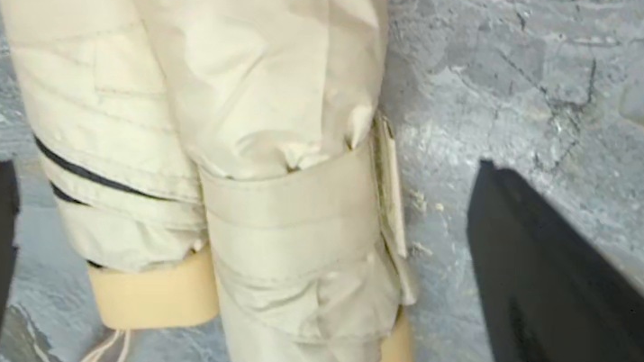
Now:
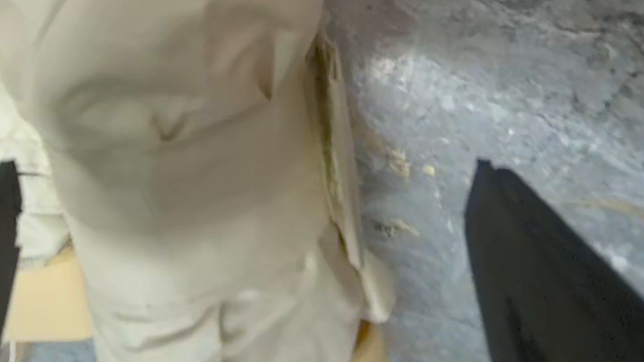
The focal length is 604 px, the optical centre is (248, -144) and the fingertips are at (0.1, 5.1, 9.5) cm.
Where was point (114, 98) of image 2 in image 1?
[264, 145]
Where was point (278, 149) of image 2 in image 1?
[354, 182]
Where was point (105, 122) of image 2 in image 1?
[256, 160]
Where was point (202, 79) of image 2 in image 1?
[316, 135]
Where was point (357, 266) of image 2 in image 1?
[396, 264]
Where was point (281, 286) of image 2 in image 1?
[353, 271]
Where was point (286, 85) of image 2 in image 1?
[361, 141]
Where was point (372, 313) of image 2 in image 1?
[405, 299]
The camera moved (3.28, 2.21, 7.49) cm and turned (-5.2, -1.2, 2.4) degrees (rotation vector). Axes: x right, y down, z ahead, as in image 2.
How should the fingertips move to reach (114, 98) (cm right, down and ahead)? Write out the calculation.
Match in image 1: (264, 145)
Lens distortion: small
Without the rotation = (264, 145) rotated by (5.2, 1.2, -2.4) degrees = (286, 79)
Disparity in x = 286 - 114 = 172 px
Pixels from centre = 286 - 248 = 38 px
Depth = (focal length * move right - pixels from centre * move ahead) / disparity = (604 * 3.28 - 38 * 7.49) / 172 = (1981.12 - 284.62) / 172 = 1696.5 / 172 = 9.9 cm
Right of the camera: about -2.2 cm
Down from the camera: about 3.7 cm
Offset = (right, down, depth) - fingertips = (-2.2, 3.7, 9.9) - (0.1, 5.1, 9.5) = (-2.3, -1.4, 0.4) cm
Between the fingers? maybe
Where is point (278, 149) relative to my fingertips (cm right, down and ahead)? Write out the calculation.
Match in image 1: (354, 182)
Lens distortion: small
Without the rotation = (354, 182) rotated by (5.2, 1.2, -2.4) degrees = (374, 111)
Disparity in x = 374 - 278 = 96 px
Pixels from centre = 374 - 248 = 126 px
Depth = (focal length * move right - pixels from centre * move ahead) / disparity = (604 * 3.28 - 126 * 7.49) / 96 = (1981.12 - 943.74) / 96 = 1037.38 / 96 = 10.8 cm
Right of the camera: about 0.5 cm
Down from the camera: about 4.9 cm
Offset = (right, down, depth) - fingertips = (0.5, 4.9, 10.8) - (0.1, 5.1, 9.5) = (0.4, -0.2, 1.3) cm
Between the fingers? maybe
